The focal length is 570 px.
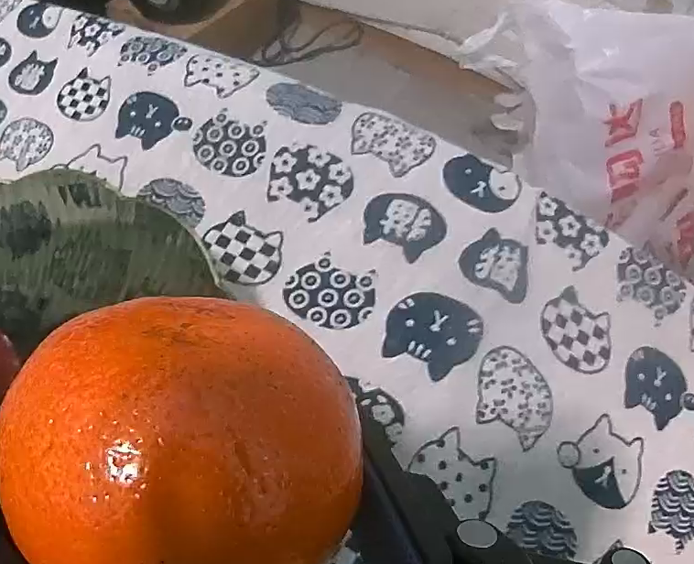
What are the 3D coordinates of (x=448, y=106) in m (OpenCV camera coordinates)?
(0.165, -0.261, 0.831)

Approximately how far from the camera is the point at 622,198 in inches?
24.12

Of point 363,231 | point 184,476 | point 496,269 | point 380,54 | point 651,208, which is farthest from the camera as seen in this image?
point 380,54

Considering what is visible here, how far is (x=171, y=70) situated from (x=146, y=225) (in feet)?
0.382

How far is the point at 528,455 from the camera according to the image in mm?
220

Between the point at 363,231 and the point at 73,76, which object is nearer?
the point at 363,231

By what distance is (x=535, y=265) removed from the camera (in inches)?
9.88

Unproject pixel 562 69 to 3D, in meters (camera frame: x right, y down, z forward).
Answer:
(0.253, -0.226, 0.567)

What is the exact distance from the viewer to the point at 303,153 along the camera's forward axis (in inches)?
10.88

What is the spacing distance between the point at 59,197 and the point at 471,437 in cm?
23.0

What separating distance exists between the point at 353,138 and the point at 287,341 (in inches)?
8.01

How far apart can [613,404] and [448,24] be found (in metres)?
0.691

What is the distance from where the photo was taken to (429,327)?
231 mm

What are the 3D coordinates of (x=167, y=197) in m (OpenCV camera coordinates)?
(-0.091, -0.044, 0.278)

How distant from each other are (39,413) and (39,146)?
0.277 metres

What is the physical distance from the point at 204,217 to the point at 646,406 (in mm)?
237

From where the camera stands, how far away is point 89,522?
0.226ft

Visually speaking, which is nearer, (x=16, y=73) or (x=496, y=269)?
(x=496, y=269)

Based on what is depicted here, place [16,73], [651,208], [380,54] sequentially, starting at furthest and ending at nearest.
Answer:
[380,54] > [651,208] > [16,73]

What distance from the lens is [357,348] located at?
23.2 centimetres

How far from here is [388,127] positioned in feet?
0.929

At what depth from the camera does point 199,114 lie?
287 millimetres

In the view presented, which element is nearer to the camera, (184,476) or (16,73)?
(184,476)
